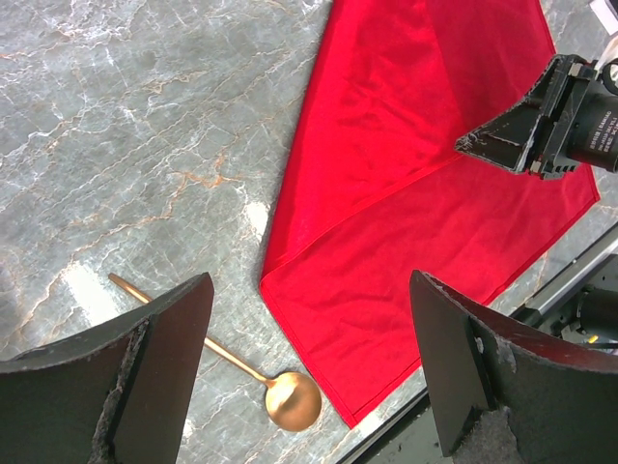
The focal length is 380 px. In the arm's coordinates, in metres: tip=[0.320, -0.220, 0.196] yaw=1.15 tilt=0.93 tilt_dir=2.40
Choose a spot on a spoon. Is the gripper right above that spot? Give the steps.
Spoon: at (293, 401)
Spot straight below the gripper: (227, 254)
Gap right in the image: about 0.053 m
Gap up in the image: about -0.130 m
Image right, in the arm's axes = (cos(yaw), sin(yaw)) = (cos(1.15), sin(1.15)) = (0.408, 0.913)
Image up, in the arm's axes = (-sin(yaw), cos(yaw)) = (-0.913, 0.408)
Move = gap right * image right + gap up * image up = 0.053 * (0.408, 0.913) + (-0.130) * (-0.913, 0.408) = (0.140, -0.005) m
Target = tip + move = (0.320, -0.220) + (0.140, -0.005) = (0.460, -0.225) m
Length of the move = sqrt(0.140^2 + (-0.005)^2) = 0.140 m
Lined up (within 0.02 m)? 0.140 >= 0.02, so no
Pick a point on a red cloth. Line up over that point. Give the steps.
Red cloth: at (380, 202)
Spot straight below the gripper: (227, 254)
Gap right in the image: about 0.152 m
Gap up in the image: about 0.046 m
Image right, in the arm's axes = (cos(yaw), sin(yaw)) = (cos(1.15), sin(1.15)) = (0.408, 0.913)
Image up, in the arm's axes = (-sin(yaw), cos(yaw)) = (-0.913, 0.408)
Move = gap right * image right + gap up * image up = 0.152 * (0.408, 0.913) + 0.046 * (-0.913, 0.408) = (0.020, 0.158) m
Target = tip + move = (0.320, -0.220) + (0.020, 0.158) = (0.340, -0.062) m
Length of the move = sqrt(0.020^2 + 0.158^2) = 0.159 m
Lined up before the move (within 0.02 m)? 0.159 >= 0.02, so no
